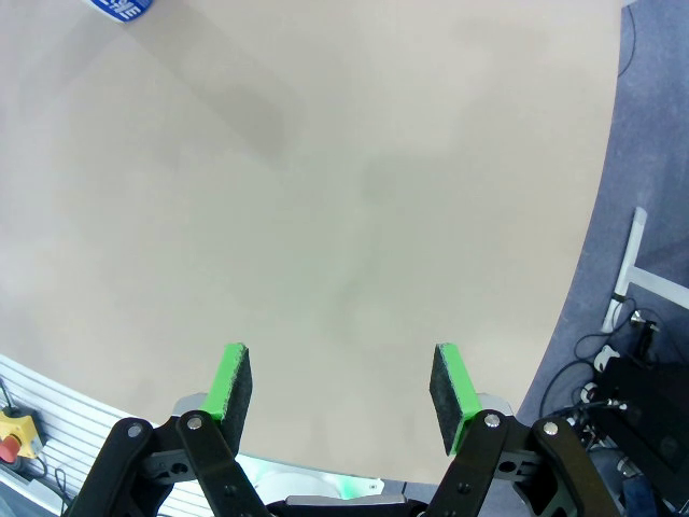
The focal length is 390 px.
- lens-to-pixel <279, 425> distance: 35.1cm
- pixel <563, 386> depth estimate: 128.5cm
- pixel <191, 487> z distance from camera: 50.7cm
- range to pixel <668, 404>: 85.9cm
- camera distance difference pixel <556, 409> vs pixel <270, 112>: 101.9cm
- spatial distance pixel <279, 425> to pixel <191, 487>: 30.5cm
- depth at pixel <169, 259>: 31.1cm
- line length pixel <563, 386> to pixel <169, 259>: 146.6cm
